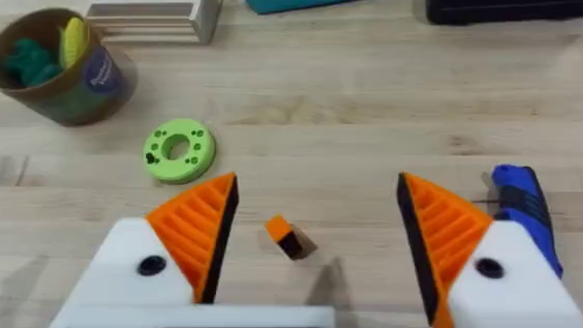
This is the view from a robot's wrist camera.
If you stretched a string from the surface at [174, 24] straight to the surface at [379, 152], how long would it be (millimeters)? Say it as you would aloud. three hundred fifty-three millimetres
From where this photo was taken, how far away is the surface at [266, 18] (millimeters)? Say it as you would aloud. five hundred eighty-six millimetres
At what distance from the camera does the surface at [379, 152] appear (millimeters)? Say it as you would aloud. four hundred sixty-two millimetres
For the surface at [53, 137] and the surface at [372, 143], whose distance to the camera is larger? the surface at [53, 137]
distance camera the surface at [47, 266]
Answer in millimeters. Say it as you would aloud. four hundred seventy millimetres
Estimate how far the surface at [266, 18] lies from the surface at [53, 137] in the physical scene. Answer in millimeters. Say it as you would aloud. three hundred fifty-three millimetres
